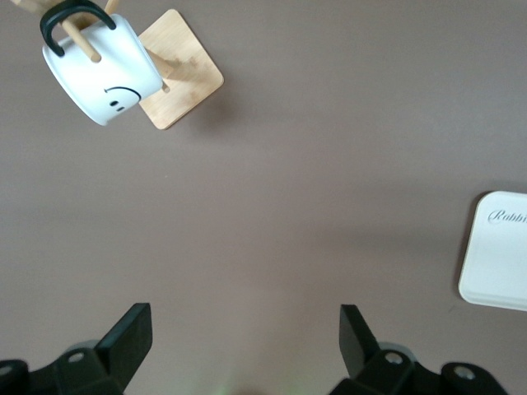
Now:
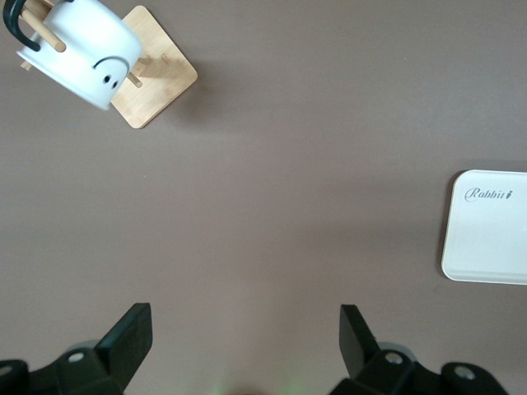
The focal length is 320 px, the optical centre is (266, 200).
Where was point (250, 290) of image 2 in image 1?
[262, 296]
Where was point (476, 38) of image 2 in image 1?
[513, 55]
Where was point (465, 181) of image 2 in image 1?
[490, 202]
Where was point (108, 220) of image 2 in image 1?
[128, 217]
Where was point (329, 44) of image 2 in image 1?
[358, 55]
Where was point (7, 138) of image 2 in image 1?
[39, 132]
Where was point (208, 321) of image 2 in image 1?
[218, 322]
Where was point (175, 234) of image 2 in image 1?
[192, 234]
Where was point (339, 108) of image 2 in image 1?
[364, 120]
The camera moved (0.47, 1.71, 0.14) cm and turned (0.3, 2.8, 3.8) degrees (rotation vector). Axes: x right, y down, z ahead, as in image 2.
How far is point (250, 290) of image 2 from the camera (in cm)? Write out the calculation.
Match in image 1: (262, 296)
Lens distortion: small
Corrected for the turn = (262, 296) rotated by (-0.3, -2.8, -3.8) degrees = (253, 299)
Parallax in y = 299 - 290 = 9 px, too small to triangulate
Depth by eye ≈ 65.8 cm
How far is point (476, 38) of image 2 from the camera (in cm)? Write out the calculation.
Match in image 1: (513, 55)
Lens distortion: small
Corrected for the turn = (513, 55) rotated by (-0.3, -2.8, -3.8) degrees = (479, 47)
Parallax in y = 47 - 38 = 9 px, too small to triangulate
Depth by eye ≈ 56.3 cm
